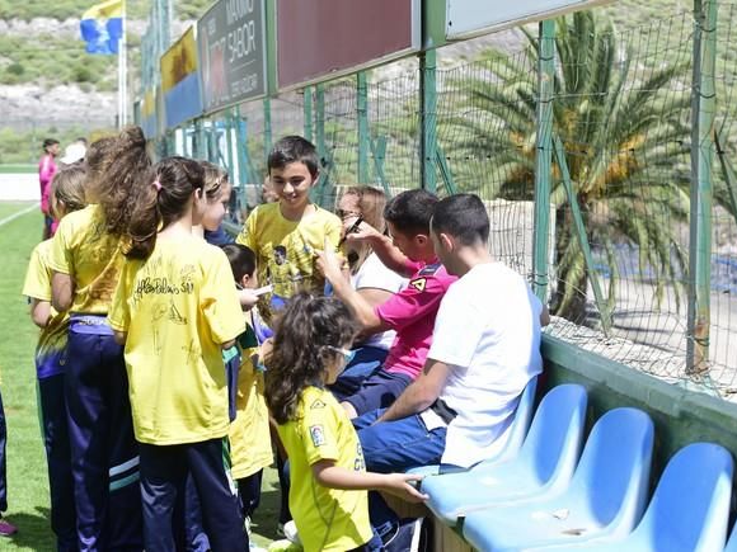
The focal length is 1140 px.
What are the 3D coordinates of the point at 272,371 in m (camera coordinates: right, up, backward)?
(-0.34, -0.34, -4.03)

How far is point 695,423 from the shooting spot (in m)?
3.45

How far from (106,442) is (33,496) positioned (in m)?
1.59

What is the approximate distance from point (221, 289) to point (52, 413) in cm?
132

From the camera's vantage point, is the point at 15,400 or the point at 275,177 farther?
the point at 15,400

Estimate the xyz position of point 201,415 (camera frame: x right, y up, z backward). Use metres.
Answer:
(-0.63, -0.53, -4.29)

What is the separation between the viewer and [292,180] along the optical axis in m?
5.52

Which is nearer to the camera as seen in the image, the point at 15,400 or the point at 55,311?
the point at 55,311

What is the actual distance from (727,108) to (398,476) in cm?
169

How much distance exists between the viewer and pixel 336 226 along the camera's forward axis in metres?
5.69

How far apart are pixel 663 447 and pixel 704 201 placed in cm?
79

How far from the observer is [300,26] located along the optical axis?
330 inches

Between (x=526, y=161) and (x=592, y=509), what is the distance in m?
3.38

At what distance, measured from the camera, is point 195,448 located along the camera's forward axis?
14.3ft

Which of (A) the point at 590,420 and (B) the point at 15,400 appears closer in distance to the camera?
(A) the point at 590,420

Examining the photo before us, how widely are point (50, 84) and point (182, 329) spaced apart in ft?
259

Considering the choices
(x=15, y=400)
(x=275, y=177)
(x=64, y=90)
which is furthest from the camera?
(x=64, y=90)

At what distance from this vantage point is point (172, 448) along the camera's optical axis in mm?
4380

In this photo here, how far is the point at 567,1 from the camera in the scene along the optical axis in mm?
3923

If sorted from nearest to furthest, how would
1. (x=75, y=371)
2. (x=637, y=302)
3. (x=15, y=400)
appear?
(x=75, y=371) → (x=637, y=302) → (x=15, y=400)

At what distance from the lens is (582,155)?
5873 millimetres

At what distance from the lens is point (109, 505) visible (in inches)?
193

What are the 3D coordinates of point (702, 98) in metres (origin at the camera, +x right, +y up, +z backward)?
(1.04, 0.55, -3.58)
